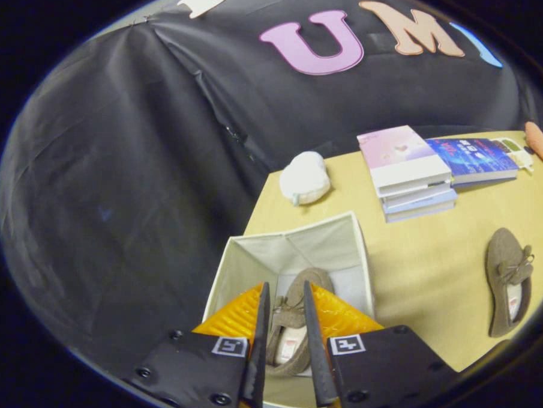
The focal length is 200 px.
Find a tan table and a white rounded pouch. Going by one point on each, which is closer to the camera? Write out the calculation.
Tan table: pixel (440, 258), depth ≈ 27.4 cm
White rounded pouch: pixel (305, 178), depth ≈ 47.0 cm
Compare the depths: 27.4 < 47.0
Closer: tan table
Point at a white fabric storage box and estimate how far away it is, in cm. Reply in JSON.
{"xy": [320, 244], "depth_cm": 27.6}
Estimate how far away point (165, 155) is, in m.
0.481
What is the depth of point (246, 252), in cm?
30.9
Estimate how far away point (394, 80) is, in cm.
46.7
